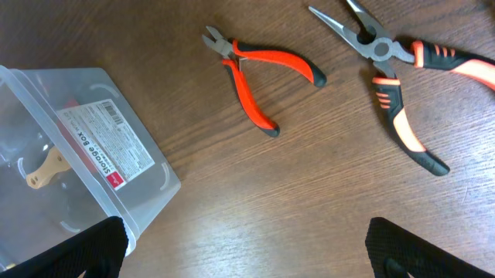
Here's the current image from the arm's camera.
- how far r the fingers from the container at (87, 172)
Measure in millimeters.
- 169 millimeters
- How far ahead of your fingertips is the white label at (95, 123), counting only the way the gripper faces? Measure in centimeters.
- 14.4 centimeters
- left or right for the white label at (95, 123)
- left
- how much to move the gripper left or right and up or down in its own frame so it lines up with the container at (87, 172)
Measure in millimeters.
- left: 130 millimeters, down: 39 millimeters
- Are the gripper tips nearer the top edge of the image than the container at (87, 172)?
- no
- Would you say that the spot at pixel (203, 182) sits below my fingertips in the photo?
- no
